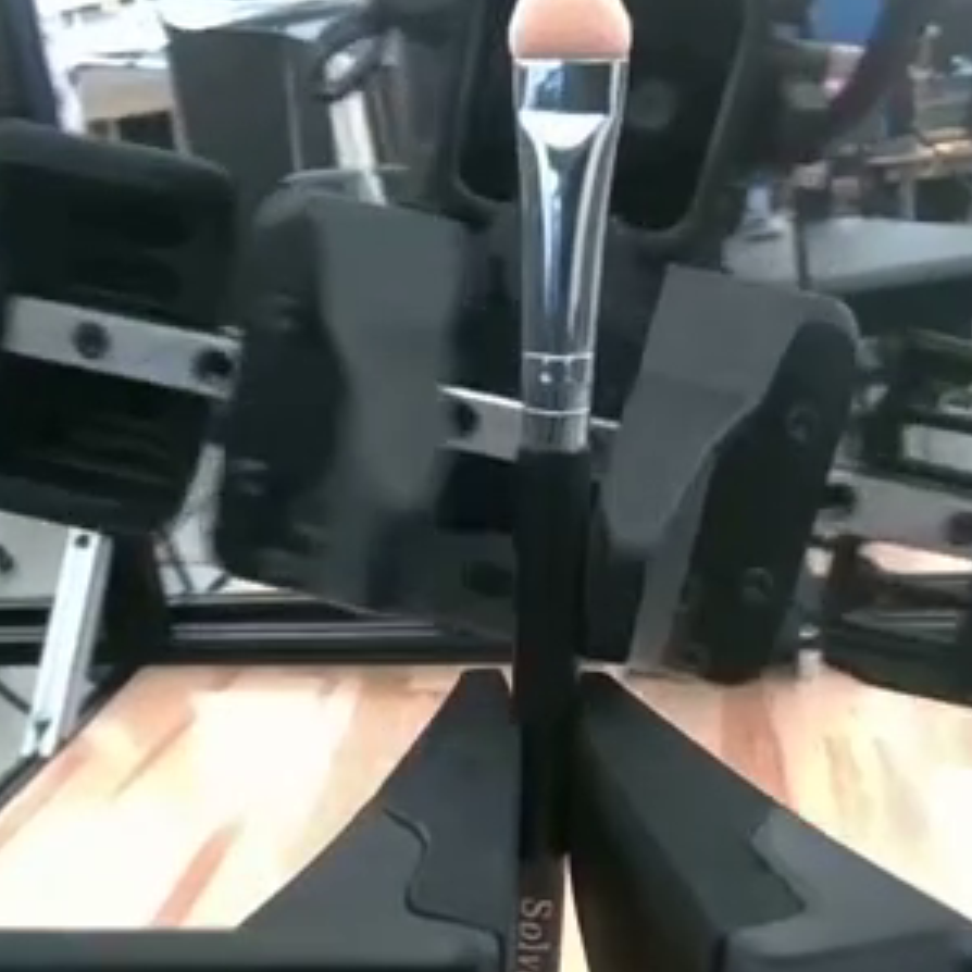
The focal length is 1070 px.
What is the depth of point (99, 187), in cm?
16.9
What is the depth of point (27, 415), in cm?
18.2
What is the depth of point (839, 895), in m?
0.062
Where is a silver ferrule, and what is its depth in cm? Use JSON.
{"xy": [569, 92], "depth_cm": 8.3}
